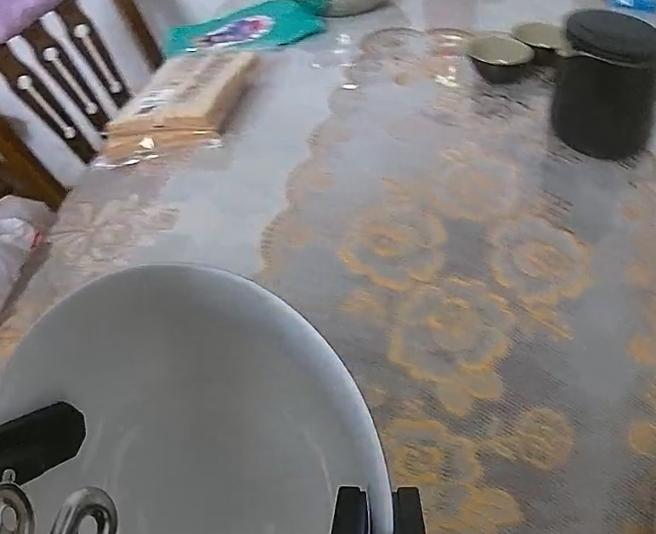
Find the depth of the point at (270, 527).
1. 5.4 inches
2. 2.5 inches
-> 1
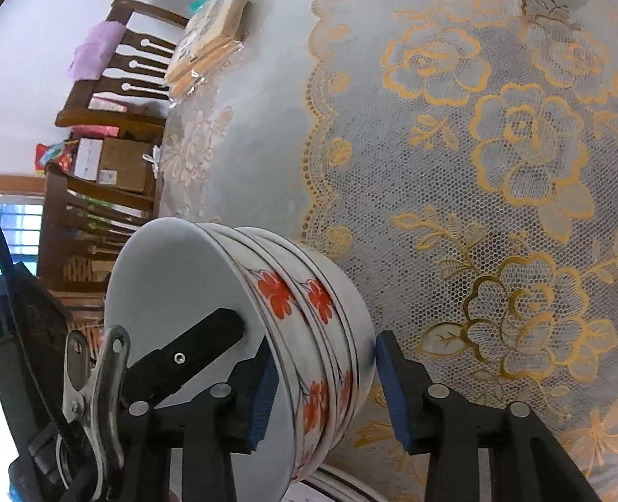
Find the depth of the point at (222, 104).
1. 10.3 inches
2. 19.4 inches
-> 1
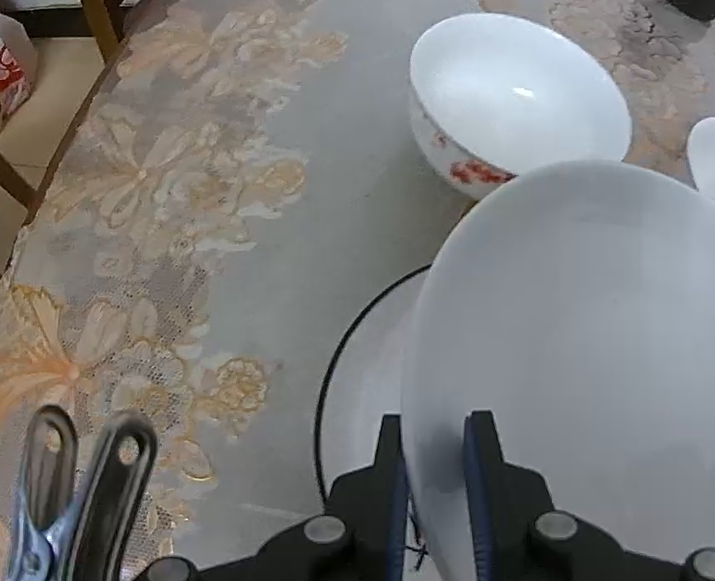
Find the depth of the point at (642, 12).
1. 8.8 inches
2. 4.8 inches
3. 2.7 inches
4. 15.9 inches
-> 4
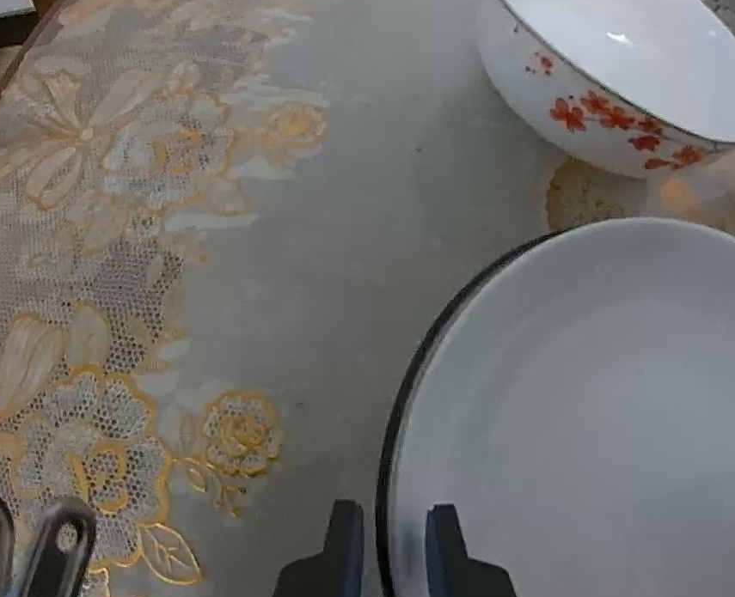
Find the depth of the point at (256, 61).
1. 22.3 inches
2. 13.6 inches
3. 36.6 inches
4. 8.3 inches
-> 4
